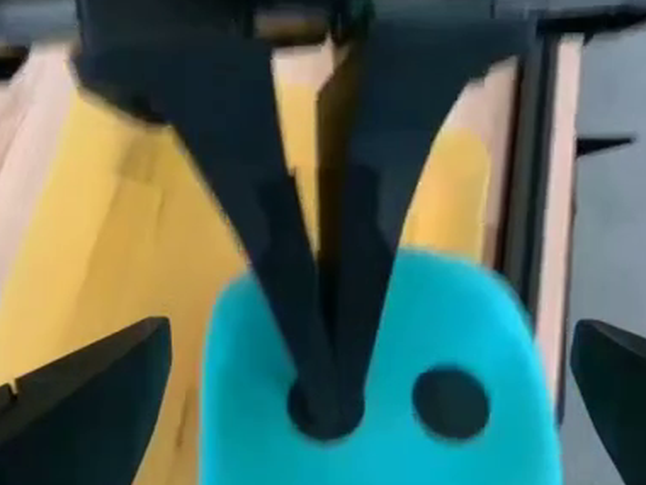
> Give me the range from the camera to the spot at (342, 268).
The camera is 11.3 centimetres from the spot at (342, 268).
> How far away from the viewer does the cyan die at (371, 397) sit?
About 12.7 centimetres from the camera.
> Range to the spot at (257, 213)?
Estimated at 10.8 centimetres.
> Can you tell me whether the spot at (177, 109) or the spot at (36, 450) is closer to the camera?
Should be the spot at (36, 450).
> Need depth of the spot at (267, 271) from the camera.
11.1 centimetres or so.
> Depth comparison between the spot at (172, 142) and the spot at (645, 205): which is farther?
It's the spot at (645, 205).
